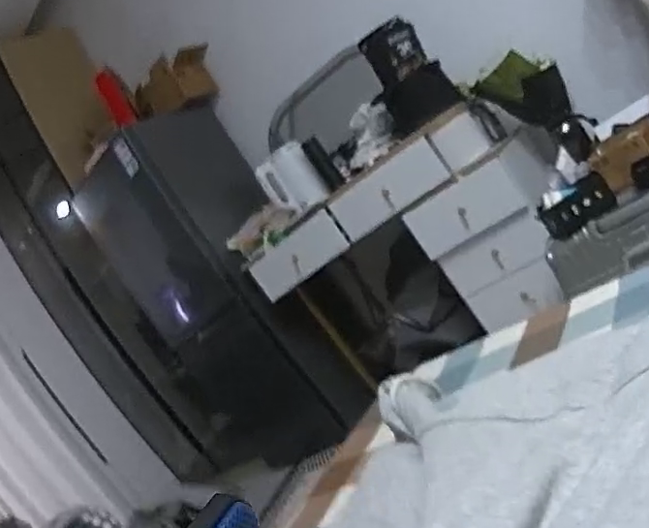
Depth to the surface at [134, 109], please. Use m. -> 2.36
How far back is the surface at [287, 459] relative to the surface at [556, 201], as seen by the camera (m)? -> 1.03
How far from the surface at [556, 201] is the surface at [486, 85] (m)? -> 0.49
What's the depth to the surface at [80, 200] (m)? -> 2.23
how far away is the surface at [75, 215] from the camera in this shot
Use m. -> 2.41
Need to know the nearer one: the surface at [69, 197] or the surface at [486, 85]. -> surface at [486, 85]
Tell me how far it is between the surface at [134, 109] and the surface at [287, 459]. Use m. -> 1.53
